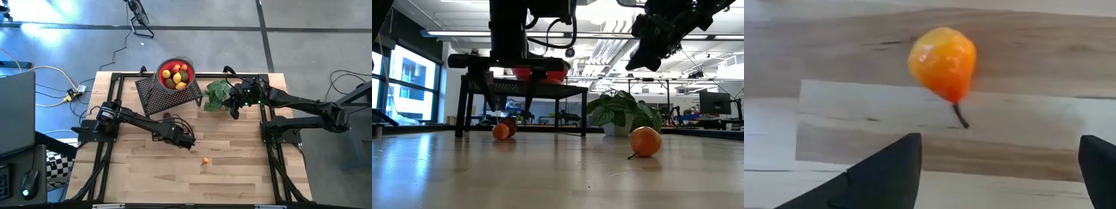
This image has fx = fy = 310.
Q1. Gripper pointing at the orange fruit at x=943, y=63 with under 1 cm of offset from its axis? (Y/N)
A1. N

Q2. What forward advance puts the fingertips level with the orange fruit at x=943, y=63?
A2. 3.8 cm from the fingertips.

